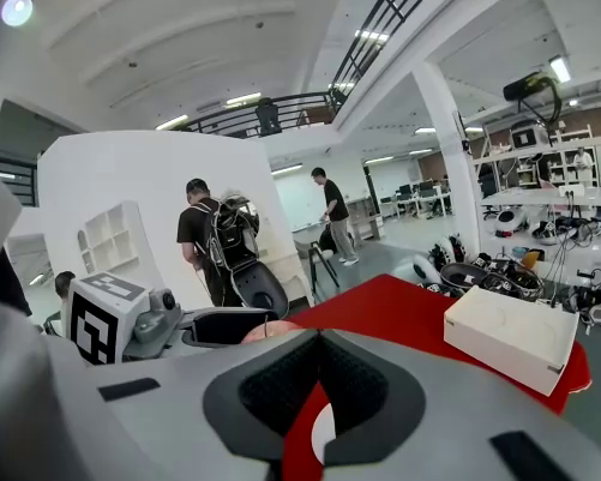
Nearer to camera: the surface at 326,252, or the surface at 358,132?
surface at 326,252
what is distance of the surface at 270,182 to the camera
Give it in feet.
7.0
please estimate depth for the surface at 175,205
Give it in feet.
6.6
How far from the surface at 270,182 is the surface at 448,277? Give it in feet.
7.2
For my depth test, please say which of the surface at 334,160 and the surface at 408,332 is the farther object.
surface at 334,160
